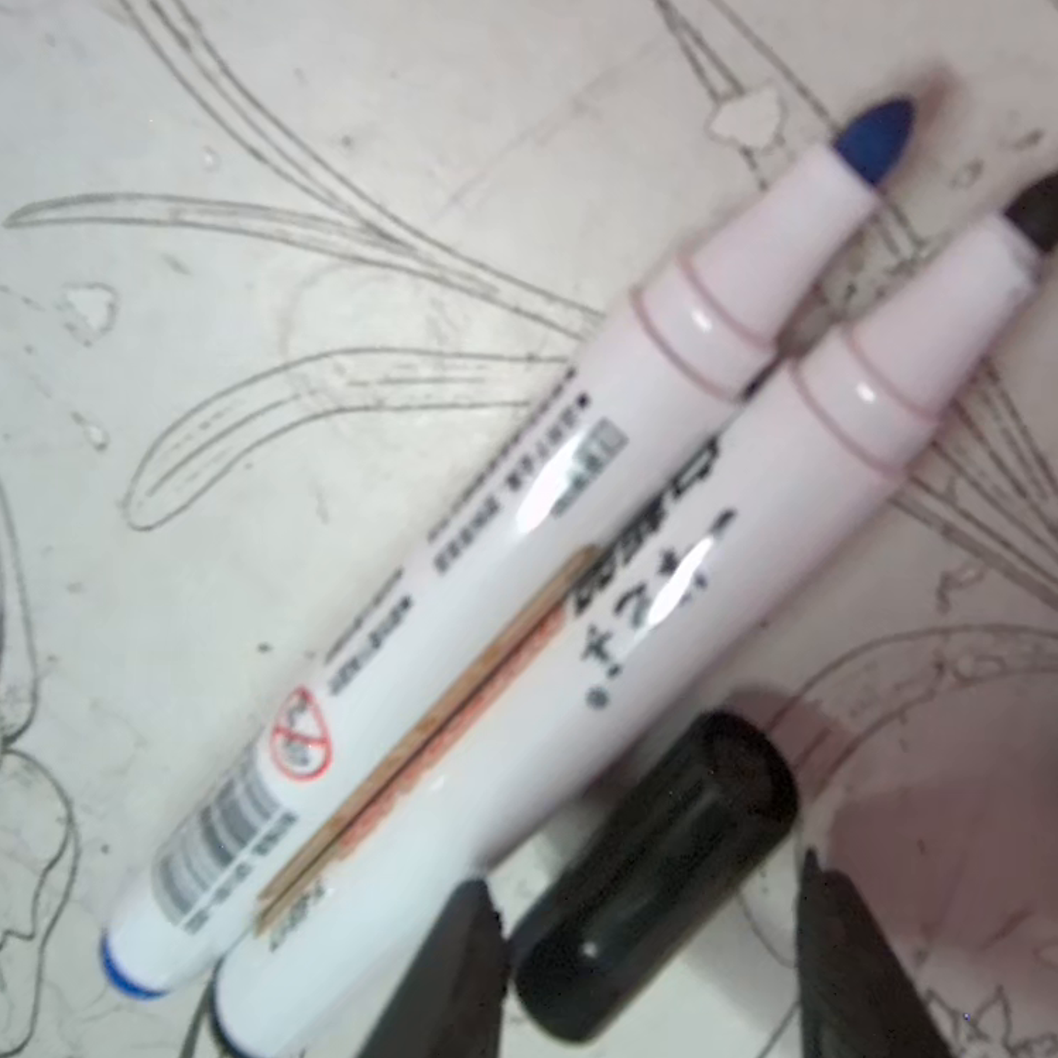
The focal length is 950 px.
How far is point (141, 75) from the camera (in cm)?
9.6
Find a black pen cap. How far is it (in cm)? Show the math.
Pixel: (711, 805)
Endpoints: (527, 1008), (772, 744)
Size in the image = √((772 - 527)² + (1008 - 744)²) = 360 px
True size ≈ 3.6 cm
Distance from the camera = focal length · true size / size in the image = 950 · 3.6 / 360 = 9.5 cm
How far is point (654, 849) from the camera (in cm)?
9.1
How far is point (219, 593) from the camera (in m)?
0.110
